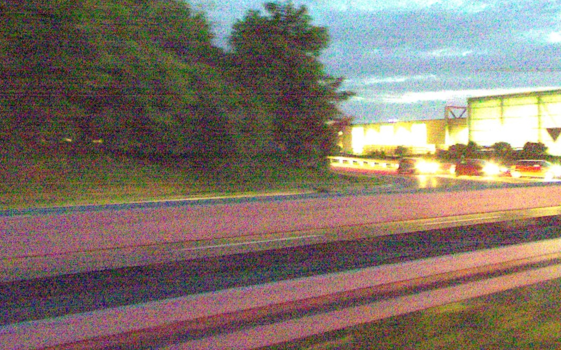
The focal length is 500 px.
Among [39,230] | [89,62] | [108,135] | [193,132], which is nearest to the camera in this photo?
[39,230]

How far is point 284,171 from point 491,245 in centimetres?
2376

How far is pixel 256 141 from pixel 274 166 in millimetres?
3846

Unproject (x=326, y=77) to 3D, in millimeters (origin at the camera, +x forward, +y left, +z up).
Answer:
(30544, -2695, 5693)

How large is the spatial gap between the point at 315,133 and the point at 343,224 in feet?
98.2

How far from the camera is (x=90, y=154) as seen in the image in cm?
1988

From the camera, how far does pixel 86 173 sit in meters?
18.6

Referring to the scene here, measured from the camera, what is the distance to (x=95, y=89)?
18598 mm

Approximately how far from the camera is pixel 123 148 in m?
20.7

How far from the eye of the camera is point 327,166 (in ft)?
110

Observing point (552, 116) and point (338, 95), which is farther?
point (552, 116)

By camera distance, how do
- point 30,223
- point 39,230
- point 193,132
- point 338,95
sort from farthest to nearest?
point 338,95 > point 193,132 > point 30,223 > point 39,230

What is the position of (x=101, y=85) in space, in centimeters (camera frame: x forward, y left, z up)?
(1843, 691, 334)

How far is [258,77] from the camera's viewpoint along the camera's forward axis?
25006 millimetres

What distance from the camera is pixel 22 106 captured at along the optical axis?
17.1 m

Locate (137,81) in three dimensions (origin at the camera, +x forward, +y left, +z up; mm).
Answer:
(20000, 5922, 3760)

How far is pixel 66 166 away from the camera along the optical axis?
18440 mm

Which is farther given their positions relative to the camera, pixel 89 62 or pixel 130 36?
pixel 130 36

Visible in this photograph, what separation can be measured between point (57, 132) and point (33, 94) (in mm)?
1694

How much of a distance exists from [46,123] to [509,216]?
17.3 metres

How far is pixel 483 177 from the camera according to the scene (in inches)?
1508

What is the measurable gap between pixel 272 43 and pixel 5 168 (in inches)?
645

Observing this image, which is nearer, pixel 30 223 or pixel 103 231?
pixel 103 231
